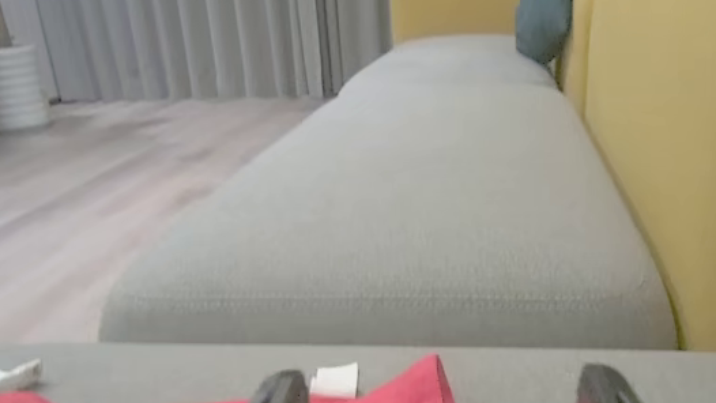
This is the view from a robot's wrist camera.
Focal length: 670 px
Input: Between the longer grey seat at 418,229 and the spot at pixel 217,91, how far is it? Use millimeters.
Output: Roughly 3514 millimeters in a straight line.
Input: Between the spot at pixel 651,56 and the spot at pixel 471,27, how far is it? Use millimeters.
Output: Roughly 2028 millimeters in a straight line.
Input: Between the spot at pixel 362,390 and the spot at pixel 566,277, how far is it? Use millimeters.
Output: Roughly 288 millimeters in a straight line.
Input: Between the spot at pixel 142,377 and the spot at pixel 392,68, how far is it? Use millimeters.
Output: Roughly 1598 millimeters in a straight line.
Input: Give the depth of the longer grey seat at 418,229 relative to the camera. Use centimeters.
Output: Maybe 68.3 centimeters.
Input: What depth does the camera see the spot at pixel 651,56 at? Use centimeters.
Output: It's 83.1 centimeters away.
